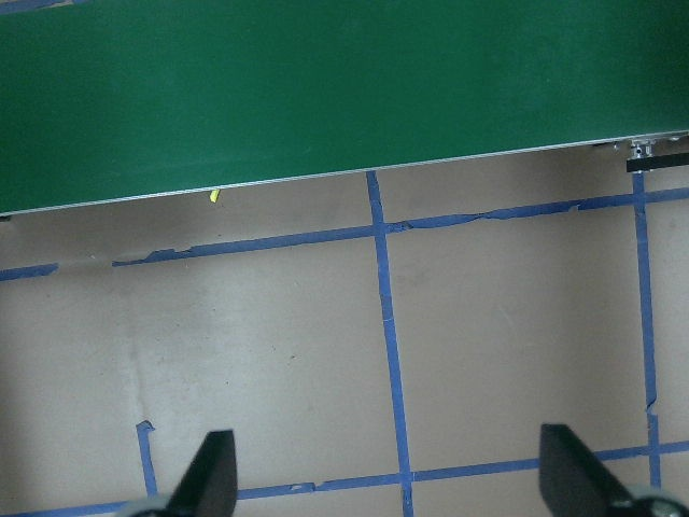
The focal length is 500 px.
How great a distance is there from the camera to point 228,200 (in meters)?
0.460

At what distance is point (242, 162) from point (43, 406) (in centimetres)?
32.2

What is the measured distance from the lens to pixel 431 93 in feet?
1.236

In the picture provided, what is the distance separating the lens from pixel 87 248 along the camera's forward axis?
1.529 ft

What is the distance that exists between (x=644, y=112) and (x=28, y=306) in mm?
560

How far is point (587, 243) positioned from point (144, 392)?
44.1cm

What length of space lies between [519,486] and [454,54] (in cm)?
40.1

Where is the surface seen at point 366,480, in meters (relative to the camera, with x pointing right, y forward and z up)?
(0.017, 0.485, -0.218)

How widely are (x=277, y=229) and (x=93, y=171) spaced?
0.158 metres

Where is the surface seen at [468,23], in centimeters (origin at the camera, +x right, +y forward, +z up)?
(9.0, 37.2, 17.6)

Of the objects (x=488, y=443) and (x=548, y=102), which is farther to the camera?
(x=488, y=443)

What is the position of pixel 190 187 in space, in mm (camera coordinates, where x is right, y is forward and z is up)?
(-122, 384, 54)

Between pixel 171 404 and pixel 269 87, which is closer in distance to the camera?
pixel 269 87

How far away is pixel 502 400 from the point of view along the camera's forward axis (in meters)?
0.476

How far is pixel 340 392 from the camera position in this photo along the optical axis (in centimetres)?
47.7

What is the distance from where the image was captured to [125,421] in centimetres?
48.2

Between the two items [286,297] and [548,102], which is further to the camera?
[286,297]

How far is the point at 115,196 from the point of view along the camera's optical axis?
0.385 meters

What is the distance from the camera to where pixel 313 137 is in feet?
1.245

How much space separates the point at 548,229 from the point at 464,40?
0.190m

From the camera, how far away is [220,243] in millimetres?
464
